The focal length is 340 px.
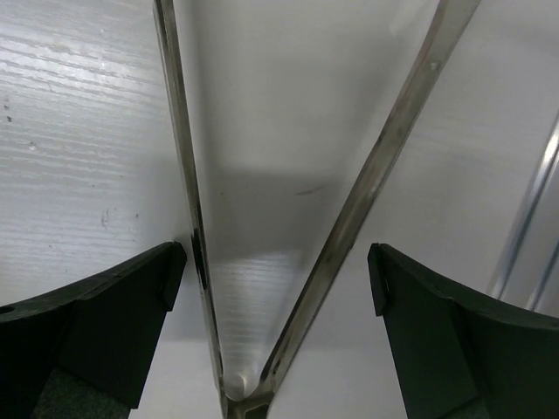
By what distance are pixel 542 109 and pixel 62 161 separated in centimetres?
20.9

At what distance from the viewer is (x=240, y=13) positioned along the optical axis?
0.409ft

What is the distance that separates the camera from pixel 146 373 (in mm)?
121

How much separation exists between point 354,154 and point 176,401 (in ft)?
0.507

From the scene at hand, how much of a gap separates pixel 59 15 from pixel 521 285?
24.7 cm

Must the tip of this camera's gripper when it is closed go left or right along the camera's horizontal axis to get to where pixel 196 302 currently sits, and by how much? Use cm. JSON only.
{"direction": "left", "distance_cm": 3.7}

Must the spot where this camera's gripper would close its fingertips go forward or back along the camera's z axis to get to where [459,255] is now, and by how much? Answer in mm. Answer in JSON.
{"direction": "forward", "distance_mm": 27}

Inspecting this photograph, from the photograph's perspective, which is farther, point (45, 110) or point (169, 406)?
point (169, 406)

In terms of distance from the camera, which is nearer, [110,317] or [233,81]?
[110,317]

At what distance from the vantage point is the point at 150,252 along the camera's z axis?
0.131 meters

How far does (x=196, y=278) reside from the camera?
15.6 cm

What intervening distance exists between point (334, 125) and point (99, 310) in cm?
10.7

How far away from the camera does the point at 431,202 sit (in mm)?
163

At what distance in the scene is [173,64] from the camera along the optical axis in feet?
0.416

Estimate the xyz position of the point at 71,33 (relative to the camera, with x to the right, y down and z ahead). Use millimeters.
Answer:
(-76, -61, 118)

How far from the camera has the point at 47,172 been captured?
132 millimetres

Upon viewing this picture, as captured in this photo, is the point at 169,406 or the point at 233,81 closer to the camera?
the point at 233,81

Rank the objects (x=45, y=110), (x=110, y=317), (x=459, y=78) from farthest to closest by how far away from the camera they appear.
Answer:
(x=459, y=78)
(x=45, y=110)
(x=110, y=317)

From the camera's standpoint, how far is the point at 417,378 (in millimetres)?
101

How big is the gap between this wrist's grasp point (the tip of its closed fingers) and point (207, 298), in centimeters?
4.1

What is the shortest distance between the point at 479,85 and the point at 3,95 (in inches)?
7.40

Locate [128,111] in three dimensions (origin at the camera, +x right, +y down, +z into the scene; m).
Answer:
(-0.060, -0.036, 0.129)

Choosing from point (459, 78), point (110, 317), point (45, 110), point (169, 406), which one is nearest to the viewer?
point (110, 317)

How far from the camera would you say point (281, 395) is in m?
0.187

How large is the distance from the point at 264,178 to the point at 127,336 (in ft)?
0.254

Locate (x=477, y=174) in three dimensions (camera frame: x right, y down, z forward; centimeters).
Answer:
(9.1, -1.6, 16.2)

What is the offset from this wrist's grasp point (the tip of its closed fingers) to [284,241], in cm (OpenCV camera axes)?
(0.4, -0.3, 0.8)
